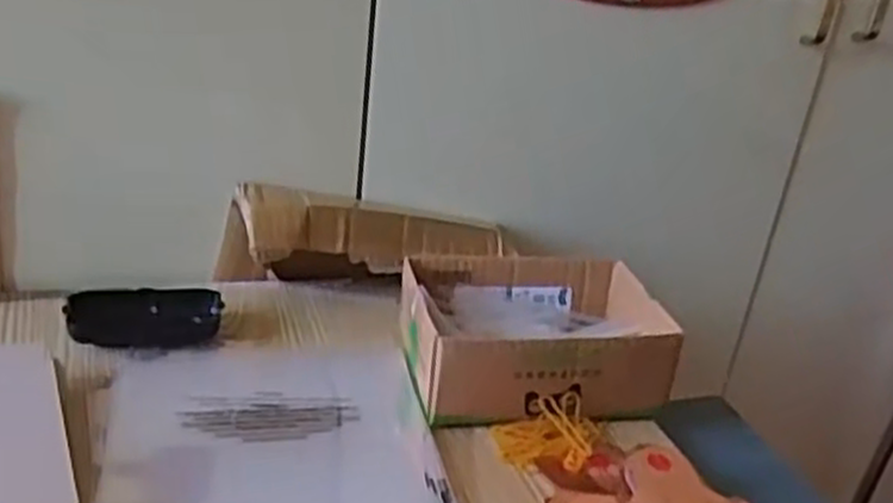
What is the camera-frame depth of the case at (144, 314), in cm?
67.6
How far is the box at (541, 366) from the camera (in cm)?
69.2
